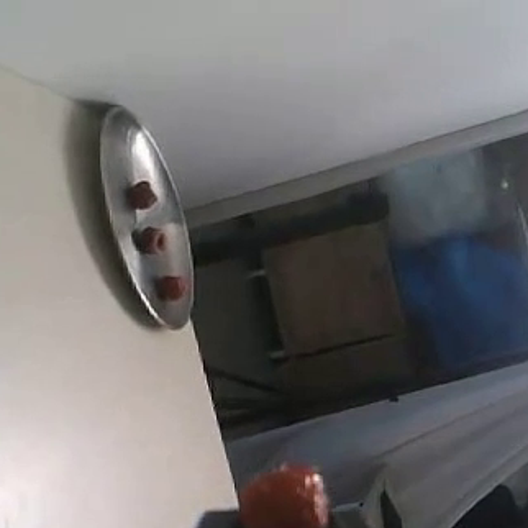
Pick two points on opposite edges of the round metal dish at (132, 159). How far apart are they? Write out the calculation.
Actual span ~ 20.2 cm
Opposite edges: (115, 107), (178, 328)
Span in the image = sqrt((178 - 115)**2 + (328 - 107)**2) = 230 px
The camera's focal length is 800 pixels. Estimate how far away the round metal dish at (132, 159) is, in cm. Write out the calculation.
Depth = focal length * actual span / span in the image = 800 * 20.2 / 230 = 70.3 cm
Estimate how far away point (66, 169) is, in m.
0.625
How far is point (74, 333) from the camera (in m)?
0.568
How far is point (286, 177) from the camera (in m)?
1.314
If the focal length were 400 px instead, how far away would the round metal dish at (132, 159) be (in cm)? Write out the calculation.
Depth = focal length * actual span / span in the image = 400 * 20.2 / 230 = 35.1 cm
